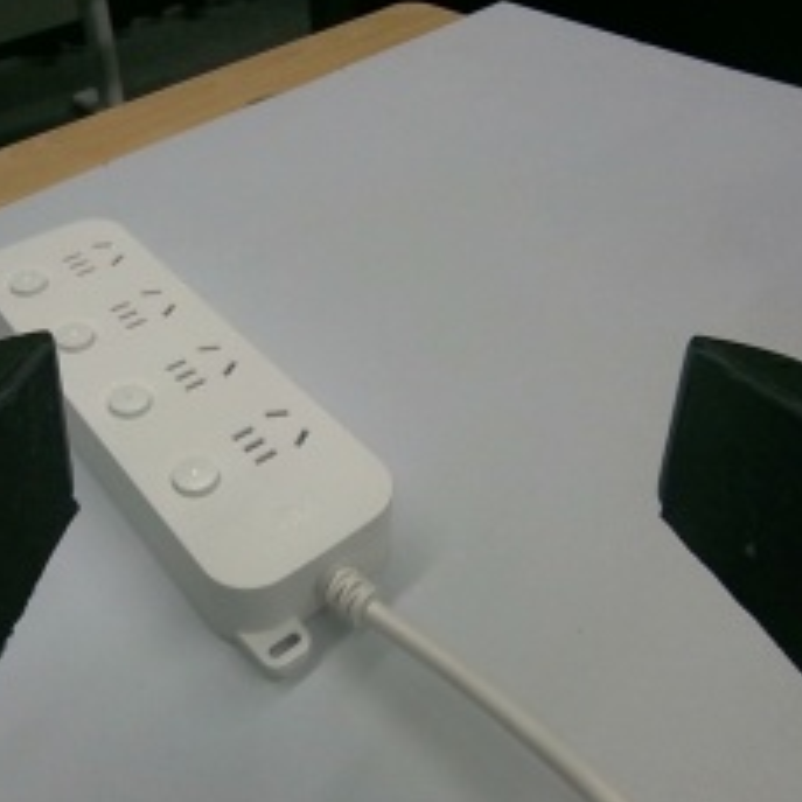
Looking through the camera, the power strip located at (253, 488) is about 235 millimetres away.
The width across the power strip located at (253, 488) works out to 72 millimetres.
